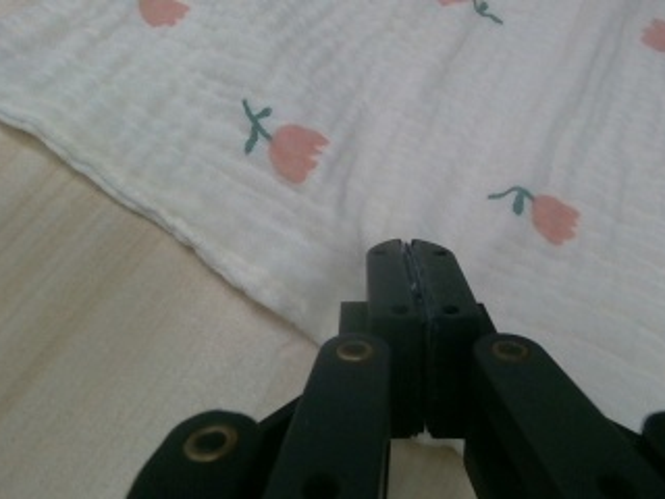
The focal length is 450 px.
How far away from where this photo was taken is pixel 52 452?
0.10 meters

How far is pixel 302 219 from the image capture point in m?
0.13

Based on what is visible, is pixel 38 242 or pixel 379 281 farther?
pixel 38 242

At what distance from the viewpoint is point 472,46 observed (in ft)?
0.54

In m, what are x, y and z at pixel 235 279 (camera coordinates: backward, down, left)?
(-0.116, 0.008, 0.024)

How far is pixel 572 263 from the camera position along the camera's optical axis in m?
0.12

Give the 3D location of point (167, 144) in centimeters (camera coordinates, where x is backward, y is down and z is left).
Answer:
(-13.1, -3.0, 4.6)

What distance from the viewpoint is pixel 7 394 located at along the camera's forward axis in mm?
102

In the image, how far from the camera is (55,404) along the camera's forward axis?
10.2cm

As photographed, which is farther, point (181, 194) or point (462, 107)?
point (462, 107)

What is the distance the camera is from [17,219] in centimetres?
11.9

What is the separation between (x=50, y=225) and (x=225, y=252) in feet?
0.14

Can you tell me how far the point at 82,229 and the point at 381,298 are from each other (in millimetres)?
82

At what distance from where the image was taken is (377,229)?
128 mm

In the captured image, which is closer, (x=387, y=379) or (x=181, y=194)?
(x=387, y=379)

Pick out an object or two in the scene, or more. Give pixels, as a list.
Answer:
- cloth (547, 125)

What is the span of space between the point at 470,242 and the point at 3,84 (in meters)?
0.14
